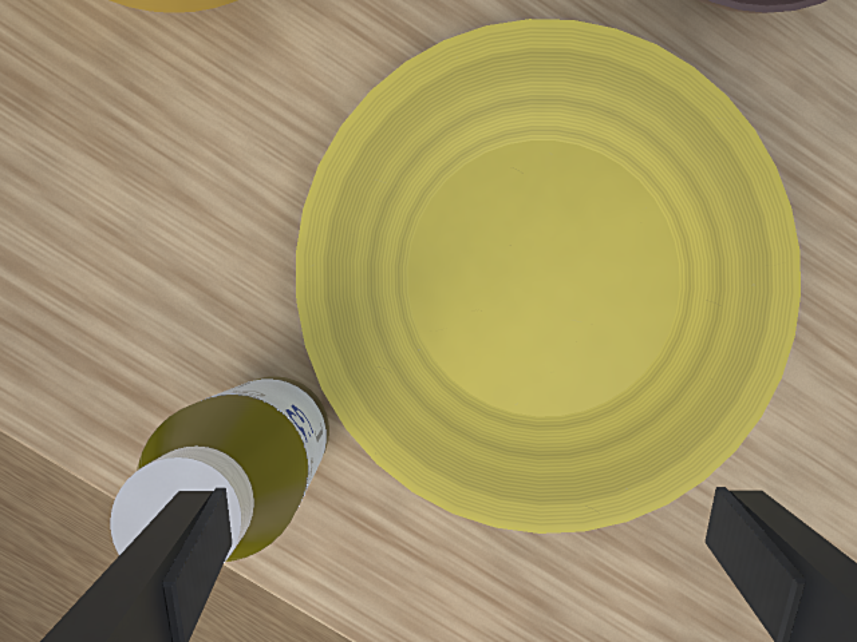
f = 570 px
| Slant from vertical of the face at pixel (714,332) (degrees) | 70 degrees |
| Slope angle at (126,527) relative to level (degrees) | 0 degrees |
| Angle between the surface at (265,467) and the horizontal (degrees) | 64 degrees |
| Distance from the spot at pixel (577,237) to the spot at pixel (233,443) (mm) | 176 millimeters |
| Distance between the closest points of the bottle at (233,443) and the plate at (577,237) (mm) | 6 millimeters |
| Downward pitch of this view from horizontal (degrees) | 86 degrees |
